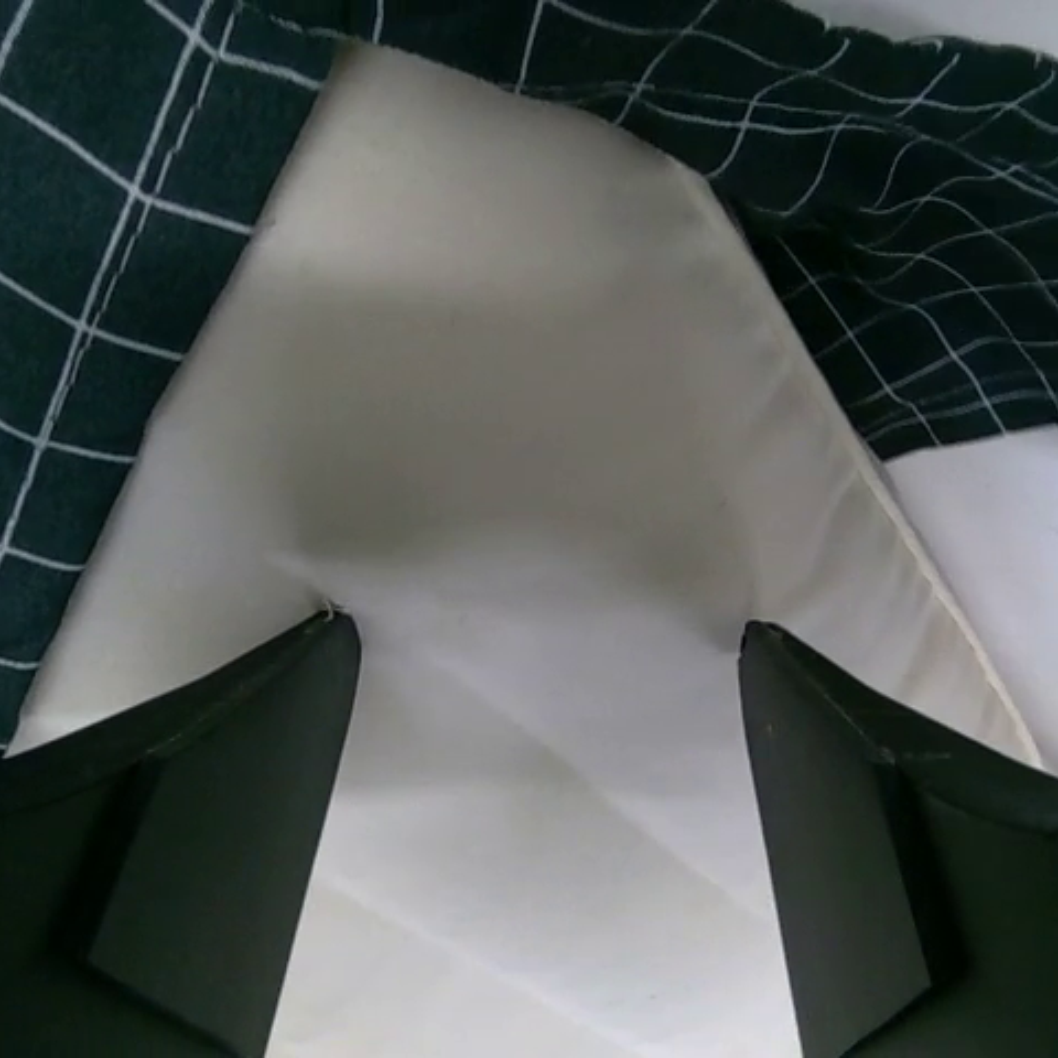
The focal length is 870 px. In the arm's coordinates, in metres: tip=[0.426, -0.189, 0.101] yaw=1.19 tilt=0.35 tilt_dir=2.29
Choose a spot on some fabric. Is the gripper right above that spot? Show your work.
Fabric: pixel (549, 463)
Where the gripper would land: (540, 607)
Offset right in the picture ≈ 0.003 m
Offset up in the picture ≈ 0.028 m
Picture right, in the arm's axes = (cos(yaw), sin(yaw)) = (cos(1.19), sin(1.19)) = (0.372, 0.928)
Picture up, in the arm's axes = (-sin(yaw), cos(yaw)) = (-0.928, 0.372)
Move = offset right * picture right + offset up * picture up = 0.003 * (0.372, 0.928) + 0.028 * (-0.928, 0.372) = (-0.025, 0.013) m
New position = tip + move = (0.426, -0.189) + (-0.025, 0.013) = (0.401, -0.176) m
Length of the move = sqrt((-0.025)^2 + 0.013^2) = 0.028 m
Lined up (within 0.02 m)? 0.028 >= 0.02, so no
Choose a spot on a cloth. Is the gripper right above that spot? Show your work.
Cloth: pixel (65, 225)
Where the gripper would land: (540, 607)
Offset right in the picture ≈ -0.061 m
Offset up in the picture ≈ 0.068 m
Picture right, in the arm's axes = (cos(yaw), sin(yaw)) = (cos(1.19), sin(1.19)) = (0.372, 0.928)
Picture up, in the arm's axes = (-sin(yaw), cos(yaw)) = (-0.928, 0.372)
Move = offset right * picture right + offset up * picture up = -0.061 * (0.372, 0.928) + 0.068 * (-0.928, 0.372) = (-0.086, -0.031) m
New position = tip + move = (0.426, -0.189) + (-0.086, -0.031) = (0.340, -0.220) m
Length of the move = sqrt((-0.086)^2 + (-0.031)^2) = 0.091 m
Lined up (within 0.02 m)? 0.091 >= 0.02, so no
